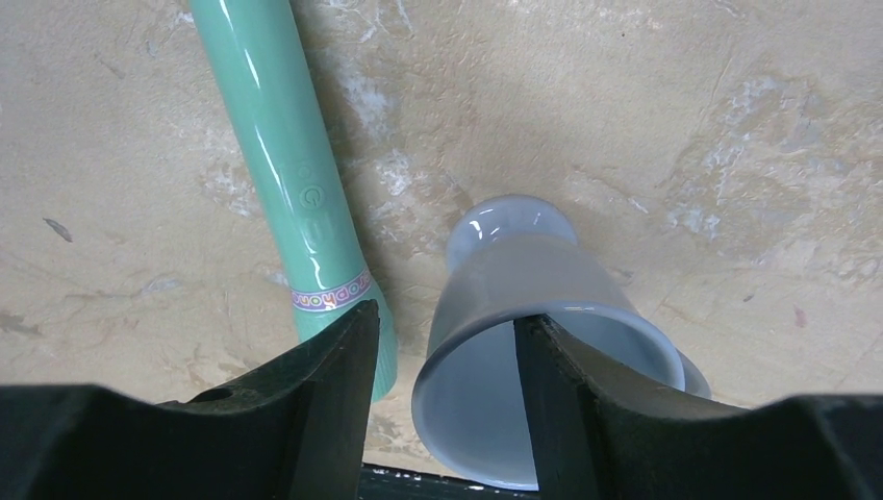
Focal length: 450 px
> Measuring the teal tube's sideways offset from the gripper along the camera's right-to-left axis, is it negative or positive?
positive
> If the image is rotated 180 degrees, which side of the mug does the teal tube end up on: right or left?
right
